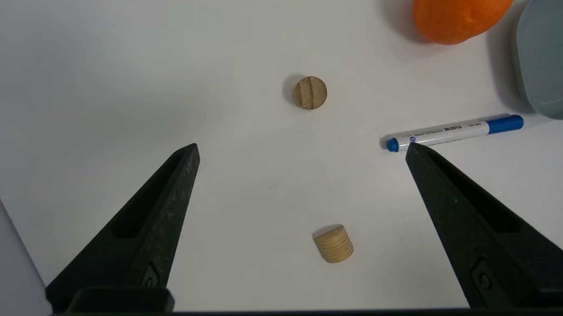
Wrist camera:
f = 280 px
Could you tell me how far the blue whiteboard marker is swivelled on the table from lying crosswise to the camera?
around 10°

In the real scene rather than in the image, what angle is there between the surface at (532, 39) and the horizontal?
around 8°

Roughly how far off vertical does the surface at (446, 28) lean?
around 9°

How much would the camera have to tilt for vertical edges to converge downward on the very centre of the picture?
around 8°

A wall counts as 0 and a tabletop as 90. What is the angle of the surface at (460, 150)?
around 90°

